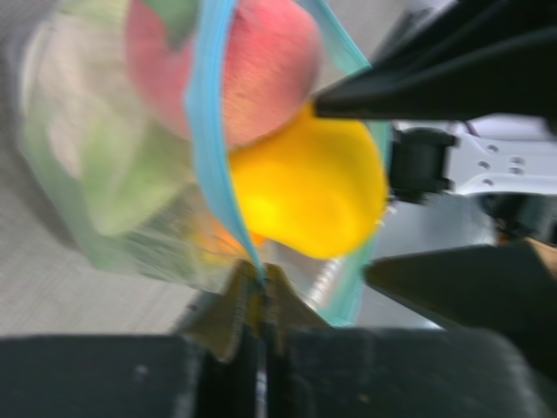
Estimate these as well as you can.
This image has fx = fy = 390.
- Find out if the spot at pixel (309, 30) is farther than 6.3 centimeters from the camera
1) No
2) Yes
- 2
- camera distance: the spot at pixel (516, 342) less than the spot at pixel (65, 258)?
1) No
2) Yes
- 2
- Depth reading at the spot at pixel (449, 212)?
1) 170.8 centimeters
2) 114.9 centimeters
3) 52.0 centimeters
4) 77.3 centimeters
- 4
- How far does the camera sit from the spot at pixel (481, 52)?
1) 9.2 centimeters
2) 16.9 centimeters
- 1
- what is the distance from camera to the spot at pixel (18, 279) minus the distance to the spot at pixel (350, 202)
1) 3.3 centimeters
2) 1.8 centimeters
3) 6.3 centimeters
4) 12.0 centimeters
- 4
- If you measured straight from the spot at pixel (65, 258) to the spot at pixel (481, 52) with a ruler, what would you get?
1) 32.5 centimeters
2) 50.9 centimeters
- 1
